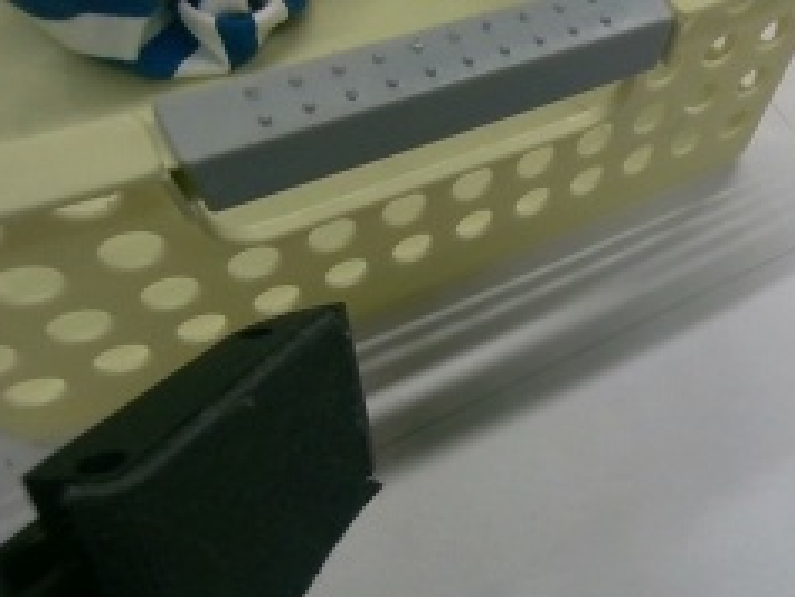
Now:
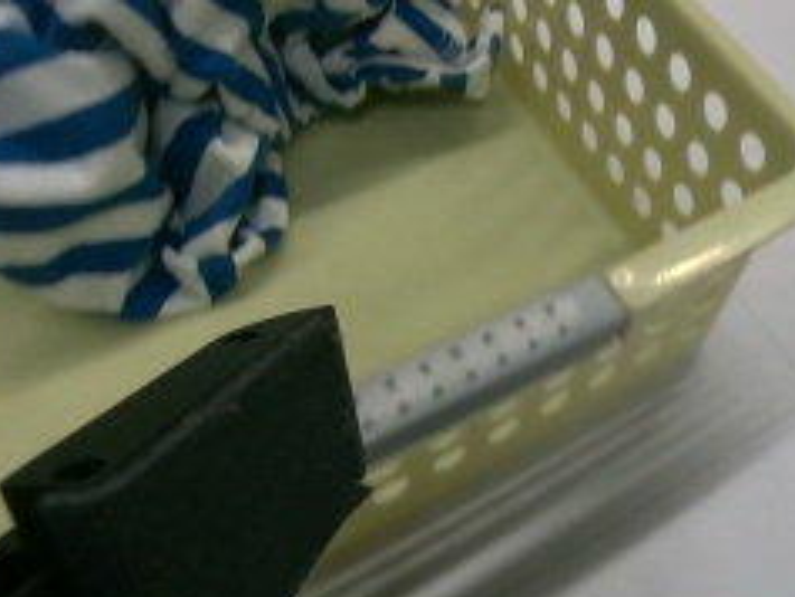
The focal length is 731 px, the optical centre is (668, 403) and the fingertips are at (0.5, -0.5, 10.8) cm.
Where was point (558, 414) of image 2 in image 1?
[589, 197]
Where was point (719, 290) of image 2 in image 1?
[766, 74]
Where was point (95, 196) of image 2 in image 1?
out of view
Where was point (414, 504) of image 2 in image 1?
[439, 276]
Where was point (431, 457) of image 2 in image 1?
[455, 211]
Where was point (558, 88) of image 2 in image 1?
out of view
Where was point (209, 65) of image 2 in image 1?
out of view
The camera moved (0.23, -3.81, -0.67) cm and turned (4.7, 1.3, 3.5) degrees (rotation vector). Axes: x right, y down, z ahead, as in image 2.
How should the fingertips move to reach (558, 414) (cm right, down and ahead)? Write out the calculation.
Same point in image 1: (589, 197)
Lens distortion: small
Without the rotation = (589, 197) rotated by (-4.7, -1.3, -3.5) degrees = (563, 265)
Parallax in y = 265 - 414 = -149 px
Pixels from centre = 265 - 403 = -138 px
Depth = (focal length × move down - pixels from centre × move ahead) / parallax = (731 × (-3.81) - (-138) × (-0.67)) / (-149) = (-2785.11 - 92.46) / (-149) = -2877.57 / (-149) = 19.3 cm
Right of the camera = (x - centre x) × depth / focal length = (558 - 668) × 19.3 / 731 = -2.9 cm
Down from the camera = (y - centre y) × depth / focal length = (414 - 403) × 19.3 / 731 = 0.3 cm
From the fingertips = (right, down, depth) - fingertips = (-2.9, 0.3, 19.3) - (0.5, -0.5, 10.8) = (-3.4, 0.8, 8.5) cm
Between the fingers? no
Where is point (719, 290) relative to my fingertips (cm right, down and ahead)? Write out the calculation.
Same point in image 1: (766, 74)
Lens distortion: small
Without the rotation = (766, 74) rotated by (-4.7, -1.3, -3.5) degrees = (729, 140)
Parallax in y = 140 - 290 = -150 px
Pixels from centre = 140 - 403 = -263 px
Depth = (focal length × move down - pixels from centre × move ahead) / parallax = (731 × (-3.81) - (-263) × (-0.67)) / (-150) = (-2785.11 - 176.21) / (-150) = -2961.32 / (-150) = 19.7 cm
Right of the camera = (x - centre x) × depth / focal length = (719 - 668) × 19.7 / 731 = 1.4 cm
Down from the camera = (y - centre y) × depth / focal length = (290 - 403) × 19.7 / 731 = -3.0 cm
From the fingertips = (right, down, depth) - fingertips = (1.4, -3.0, 19.7) - (0.5, -0.5, 10.8) = (0.9, -2.5, 8.9) cm
Between the fingers? no
